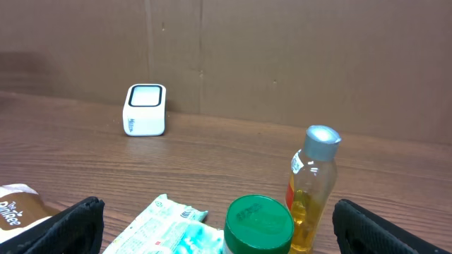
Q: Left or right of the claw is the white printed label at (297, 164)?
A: right
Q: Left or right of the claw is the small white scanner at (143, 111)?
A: left
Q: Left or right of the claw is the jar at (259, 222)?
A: right
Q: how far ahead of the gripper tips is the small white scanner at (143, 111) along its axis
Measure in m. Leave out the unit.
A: 0.395
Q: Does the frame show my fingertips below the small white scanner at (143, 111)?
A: yes
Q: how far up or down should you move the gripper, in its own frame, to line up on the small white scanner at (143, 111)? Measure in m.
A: 0.108 down
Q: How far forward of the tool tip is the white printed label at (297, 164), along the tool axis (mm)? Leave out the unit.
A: 121
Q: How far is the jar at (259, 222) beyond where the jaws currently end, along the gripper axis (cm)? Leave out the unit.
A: 8.2
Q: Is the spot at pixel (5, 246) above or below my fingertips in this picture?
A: below
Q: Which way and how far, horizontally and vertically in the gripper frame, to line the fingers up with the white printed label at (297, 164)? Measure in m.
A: 0.073 right, 0.059 down
